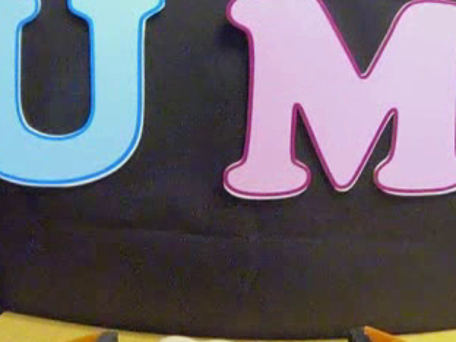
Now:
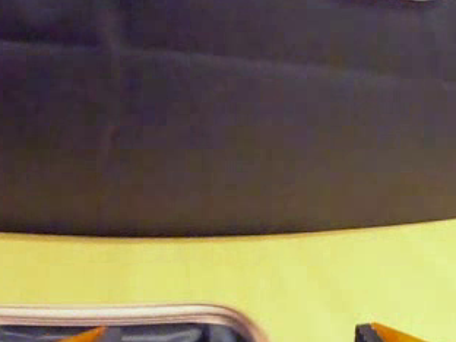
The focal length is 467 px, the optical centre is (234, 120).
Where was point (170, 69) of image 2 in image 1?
[287, 247]
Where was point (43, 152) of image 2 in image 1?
[206, 296]
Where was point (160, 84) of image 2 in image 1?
[281, 255]
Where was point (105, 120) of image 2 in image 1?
[248, 277]
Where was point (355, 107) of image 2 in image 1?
[405, 262]
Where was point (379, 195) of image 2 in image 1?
[428, 317]
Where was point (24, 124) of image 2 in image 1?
[195, 279]
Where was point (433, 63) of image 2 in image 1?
out of view
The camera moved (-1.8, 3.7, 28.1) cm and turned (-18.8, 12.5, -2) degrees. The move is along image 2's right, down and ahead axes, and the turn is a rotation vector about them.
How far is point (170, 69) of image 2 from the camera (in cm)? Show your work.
In image 1: (287, 247)
Lens distortion: too large to triangulate
Depth ≈ 39.8 cm
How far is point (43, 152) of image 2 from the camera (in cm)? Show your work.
In image 1: (206, 296)
Lens distortion: too large to triangulate
Depth ≈ 41.4 cm
